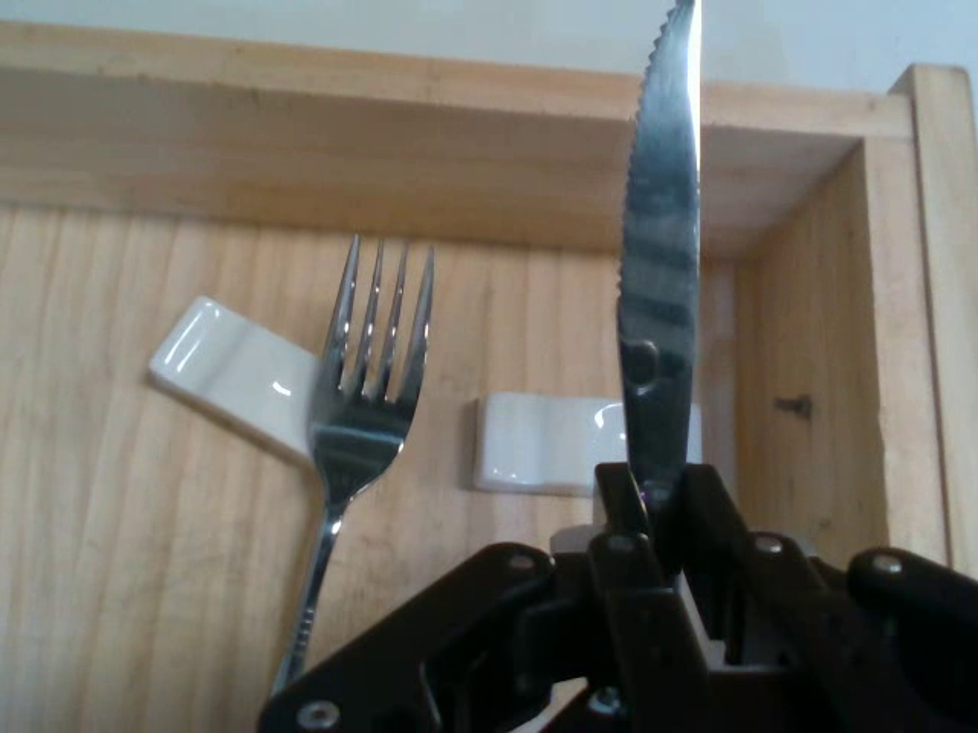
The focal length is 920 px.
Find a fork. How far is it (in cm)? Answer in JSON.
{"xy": [358, 426], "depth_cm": 29.5}
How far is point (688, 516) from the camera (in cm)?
16.5
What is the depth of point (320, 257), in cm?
33.9
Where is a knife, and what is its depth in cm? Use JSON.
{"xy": [660, 248], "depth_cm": 16.9}
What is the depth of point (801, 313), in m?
0.294
